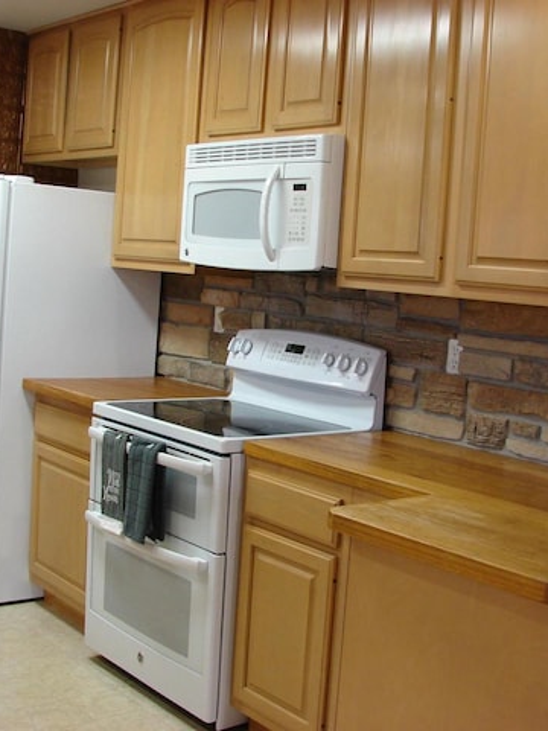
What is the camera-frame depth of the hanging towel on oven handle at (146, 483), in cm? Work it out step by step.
Edge pixels: (144, 439), (143, 543)
Real size across the line of sight: about 30.6 cm
Size in pixels = sqrt((144 - 143)^2 + (543 - 439)^2) = 104 px
Focal length: about 1000 px
Depth = focal length * real size / size in pixels = 1000 * 30.6 / 104 = 294.2 cm
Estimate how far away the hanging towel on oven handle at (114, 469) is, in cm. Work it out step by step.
Edge pixels: (114, 429), (112, 518)
Real size across the line of sight: about 28.0 cm
Size in pixels = sqrt((114 - 112)^2 + (518 - 429)^2) = 89 px
Depth = focal length * real size / size in pixels = 1000 * 28.0 / 89 = 314.6 cm
